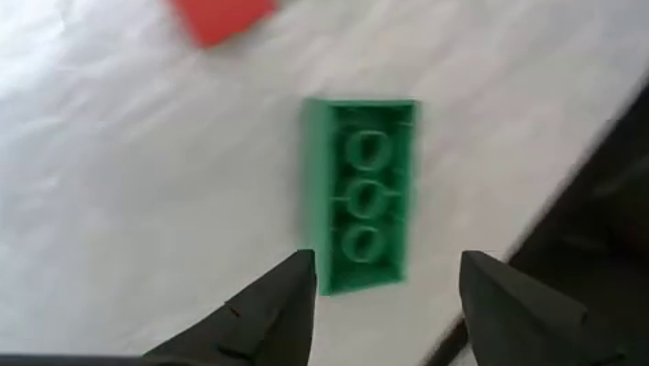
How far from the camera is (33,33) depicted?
0.386 feet

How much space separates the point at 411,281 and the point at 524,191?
2.71 inches

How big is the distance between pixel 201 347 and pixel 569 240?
0.707 ft

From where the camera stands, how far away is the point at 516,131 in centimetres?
19.3

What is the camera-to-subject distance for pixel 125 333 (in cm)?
14.7

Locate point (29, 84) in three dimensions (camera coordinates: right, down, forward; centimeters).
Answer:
(-7.8, -2.6, 12.0)

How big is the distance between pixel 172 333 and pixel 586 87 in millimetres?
205

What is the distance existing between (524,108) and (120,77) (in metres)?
0.158

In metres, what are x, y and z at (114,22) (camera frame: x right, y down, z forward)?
(-0.057, -0.044, 0.124)

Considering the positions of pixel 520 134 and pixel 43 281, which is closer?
pixel 43 281

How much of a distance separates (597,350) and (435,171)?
0.411 ft

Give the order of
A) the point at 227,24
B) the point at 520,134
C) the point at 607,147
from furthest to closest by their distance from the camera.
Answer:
the point at 607,147
the point at 520,134
the point at 227,24

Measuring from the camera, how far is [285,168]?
0.155 meters

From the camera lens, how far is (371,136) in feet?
0.476

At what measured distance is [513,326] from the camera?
7.5cm

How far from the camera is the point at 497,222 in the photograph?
20.2 centimetres

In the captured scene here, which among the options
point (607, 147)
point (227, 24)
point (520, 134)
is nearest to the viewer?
point (227, 24)

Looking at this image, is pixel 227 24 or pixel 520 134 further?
pixel 520 134

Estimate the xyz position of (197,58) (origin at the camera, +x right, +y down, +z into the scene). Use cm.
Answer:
(-3.8, -3.7, 13.5)

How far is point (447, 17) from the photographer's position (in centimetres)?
16.5

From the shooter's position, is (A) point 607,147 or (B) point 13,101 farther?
(A) point 607,147

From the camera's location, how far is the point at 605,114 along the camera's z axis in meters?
0.214

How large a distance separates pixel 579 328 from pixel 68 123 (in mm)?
131
